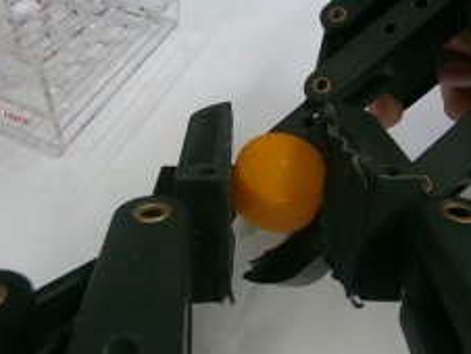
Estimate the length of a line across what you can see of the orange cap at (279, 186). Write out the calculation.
Real size ~ 2.1 cm
Edge pixels: (279, 134), (279, 232)
Size in the image = 232 - 134 = 98 px
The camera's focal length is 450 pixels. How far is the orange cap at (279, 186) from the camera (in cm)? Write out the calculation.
Depth = focal length * real size / size in the image = 450 * 2.1 / 98 = 9.6 cm
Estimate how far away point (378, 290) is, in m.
0.080
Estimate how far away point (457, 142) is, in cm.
10.4
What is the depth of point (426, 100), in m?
0.333
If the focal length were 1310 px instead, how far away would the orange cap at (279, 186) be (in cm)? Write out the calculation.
Depth = focal length * real size / size in the image = 1310 * 2.1 / 98 = 28.1 cm
